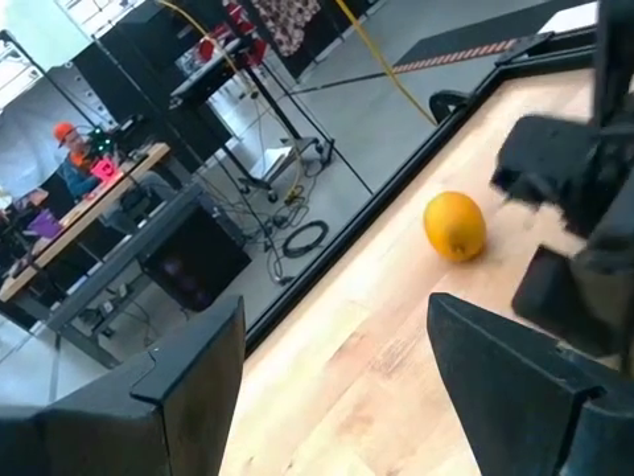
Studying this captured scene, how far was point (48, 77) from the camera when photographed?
302.1cm

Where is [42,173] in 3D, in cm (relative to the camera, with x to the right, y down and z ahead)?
(-222.4, -52.0, 333.7)

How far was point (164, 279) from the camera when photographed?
8.216 ft

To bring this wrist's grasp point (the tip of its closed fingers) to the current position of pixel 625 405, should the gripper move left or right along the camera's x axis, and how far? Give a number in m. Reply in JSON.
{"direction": "right", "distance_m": 0.036}

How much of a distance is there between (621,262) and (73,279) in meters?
3.060

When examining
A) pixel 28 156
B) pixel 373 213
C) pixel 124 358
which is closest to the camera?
pixel 373 213

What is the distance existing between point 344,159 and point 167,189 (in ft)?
4.083

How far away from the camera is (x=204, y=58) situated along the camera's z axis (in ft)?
9.727

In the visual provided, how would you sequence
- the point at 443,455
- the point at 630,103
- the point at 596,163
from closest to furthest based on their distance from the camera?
the point at 630,103, the point at 596,163, the point at 443,455

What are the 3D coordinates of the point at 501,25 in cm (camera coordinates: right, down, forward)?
(134.9, -155.9, 321.5)

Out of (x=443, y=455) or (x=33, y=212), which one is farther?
(x=33, y=212)

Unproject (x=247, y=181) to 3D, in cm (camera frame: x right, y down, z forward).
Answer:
(-56.9, -45.6, 346.8)

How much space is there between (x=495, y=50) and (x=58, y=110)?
3.244 metres

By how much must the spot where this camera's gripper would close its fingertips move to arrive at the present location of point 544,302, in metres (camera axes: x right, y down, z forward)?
(0.130, 0.018, 0.149)

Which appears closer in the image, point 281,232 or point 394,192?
point 394,192

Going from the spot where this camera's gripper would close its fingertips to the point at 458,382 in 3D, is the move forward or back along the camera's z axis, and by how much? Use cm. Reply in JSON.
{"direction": "back", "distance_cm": 1.8}

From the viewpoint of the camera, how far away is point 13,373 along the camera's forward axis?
12.689ft

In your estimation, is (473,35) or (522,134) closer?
(522,134)

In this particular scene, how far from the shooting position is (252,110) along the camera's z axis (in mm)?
3676

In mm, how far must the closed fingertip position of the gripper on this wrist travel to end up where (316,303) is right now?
425

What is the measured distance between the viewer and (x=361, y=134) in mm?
3244

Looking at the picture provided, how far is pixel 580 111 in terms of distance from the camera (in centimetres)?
50.6

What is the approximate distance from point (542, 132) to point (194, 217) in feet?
8.111

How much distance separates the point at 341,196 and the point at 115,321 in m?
1.867

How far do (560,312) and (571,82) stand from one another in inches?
16.76

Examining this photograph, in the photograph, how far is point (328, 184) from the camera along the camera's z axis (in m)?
2.934

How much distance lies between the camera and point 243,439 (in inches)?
17.03
